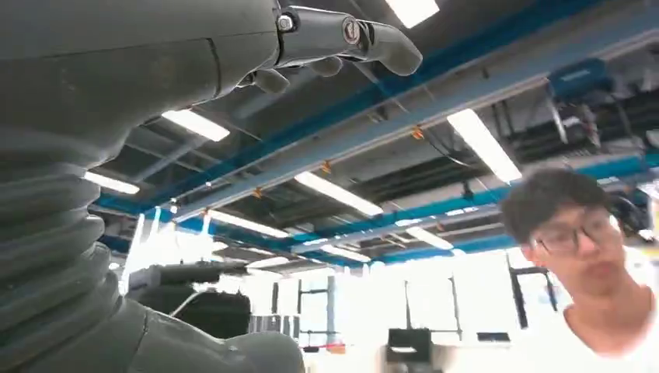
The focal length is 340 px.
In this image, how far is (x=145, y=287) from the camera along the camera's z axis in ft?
1.839

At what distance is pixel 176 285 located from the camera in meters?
0.572
